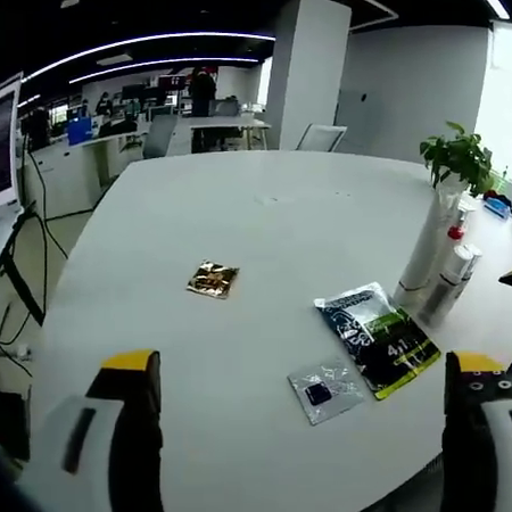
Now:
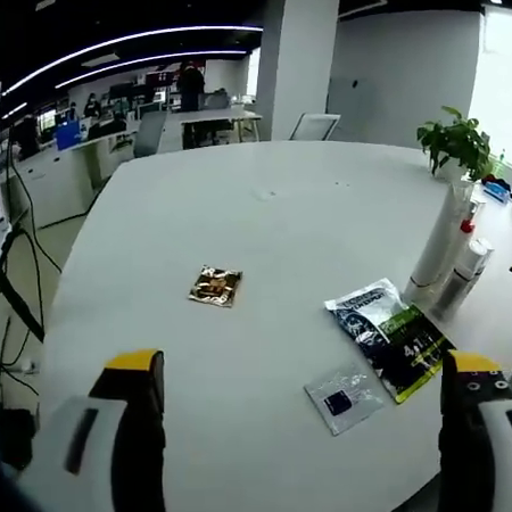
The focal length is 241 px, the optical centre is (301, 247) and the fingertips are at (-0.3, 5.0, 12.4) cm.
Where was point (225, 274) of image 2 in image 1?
[223, 269]
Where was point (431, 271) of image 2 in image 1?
[419, 275]
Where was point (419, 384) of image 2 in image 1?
[401, 382]
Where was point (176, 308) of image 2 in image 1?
[174, 300]
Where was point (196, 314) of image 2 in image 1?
[192, 305]
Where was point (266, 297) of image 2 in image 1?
[259, 292]
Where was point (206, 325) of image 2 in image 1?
[201, 316]
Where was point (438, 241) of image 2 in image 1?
[426, 247]
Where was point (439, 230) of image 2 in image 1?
[427, 236]
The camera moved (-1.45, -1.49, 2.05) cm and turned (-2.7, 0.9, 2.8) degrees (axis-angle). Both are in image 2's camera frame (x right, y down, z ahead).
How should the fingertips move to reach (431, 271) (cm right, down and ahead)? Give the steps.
In image 1: (419, 275)
Lens distortion: too large to triangulate
Estimated depth ≈ 29.2 cm
Right of the camera ≈ 17.6 cm
Down from the camera ≈ 3.2 cm
Offset = (right, down, depth) - fingertips = (17.6, 3.2, 29.2) - (-0.3, 5.0, 12.4) = (17.9, -1.8, 16.8) cm
Between the fingers? no
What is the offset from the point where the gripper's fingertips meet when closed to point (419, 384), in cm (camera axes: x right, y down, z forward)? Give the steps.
In image 1: (401, 382)
Lens distortion: too large to triangulate
Estimated depth ≈ 21.8 cm
Right of the camera ≈ 13.4 cm
Down from the camera ≈ 15.6 cm
Offset = (right, down, depth) - fingertips = (13.4, 15.6, 21.8) - (-0.3, 5.0, 12.4) = (13.7, 10.6, 9.4) cm
Between the fingers? no
